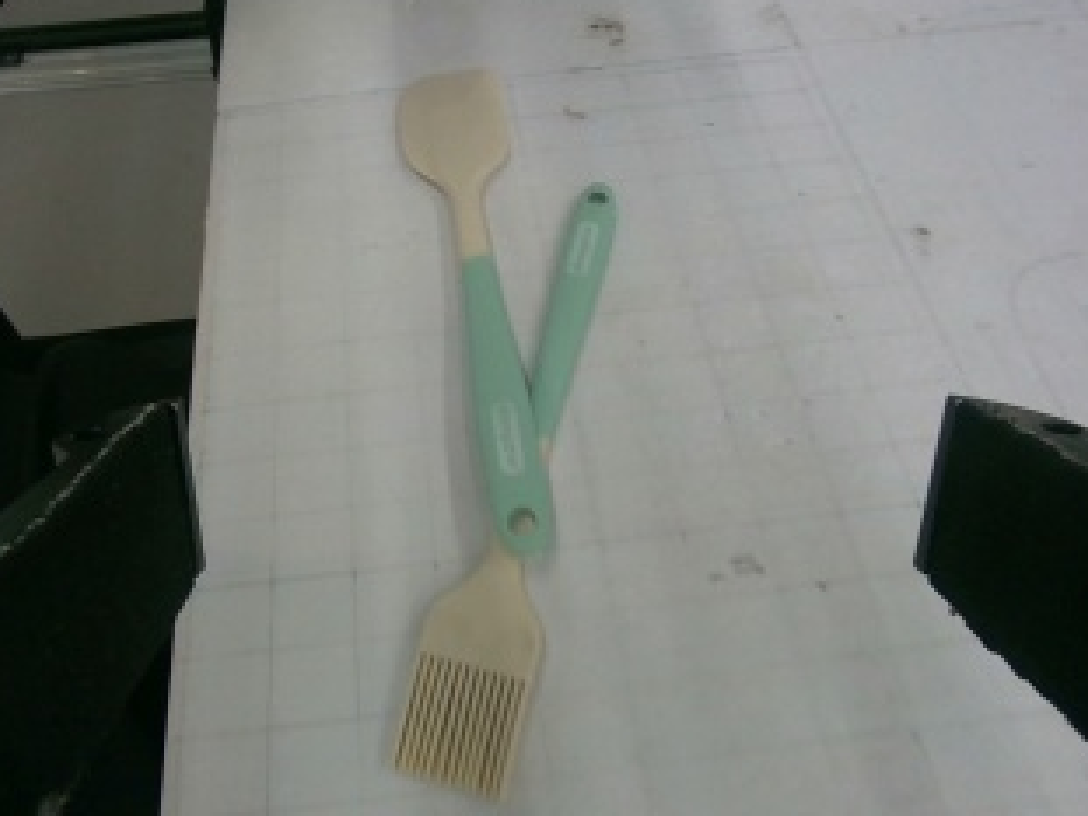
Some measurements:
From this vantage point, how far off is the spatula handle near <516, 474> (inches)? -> About 8.7 in
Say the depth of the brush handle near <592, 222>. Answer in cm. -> About 27.1 cm
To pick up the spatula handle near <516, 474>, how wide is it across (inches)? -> About 0.7 in
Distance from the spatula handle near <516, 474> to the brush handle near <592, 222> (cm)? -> About 10.2 cm
